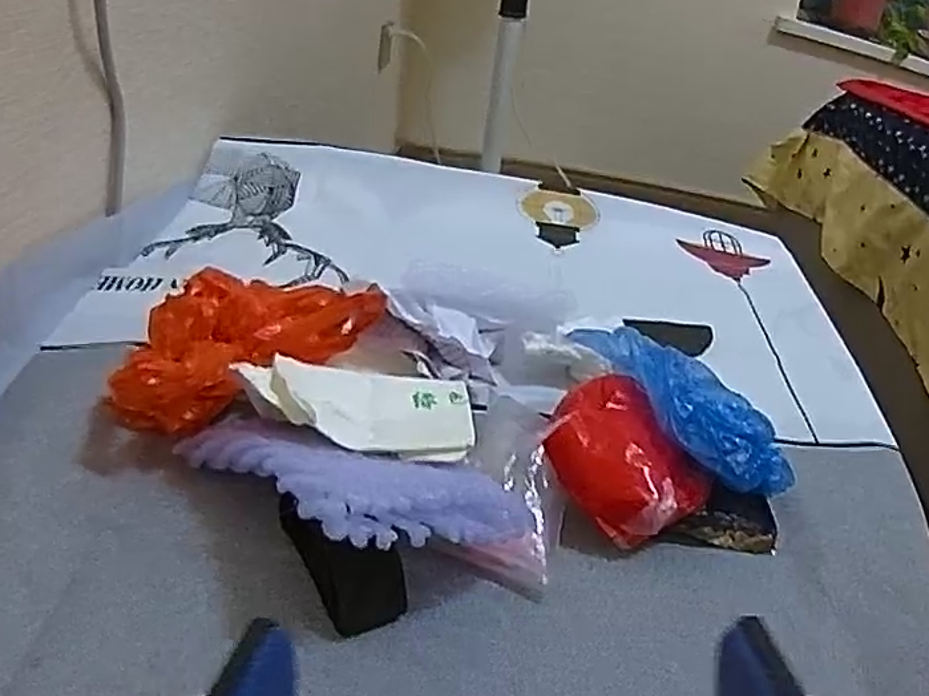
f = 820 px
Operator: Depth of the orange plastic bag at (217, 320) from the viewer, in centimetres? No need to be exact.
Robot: 35 cm
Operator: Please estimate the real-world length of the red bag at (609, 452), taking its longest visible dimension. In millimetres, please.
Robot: 71 mm
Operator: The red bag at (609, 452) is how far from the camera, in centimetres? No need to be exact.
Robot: 33 cm
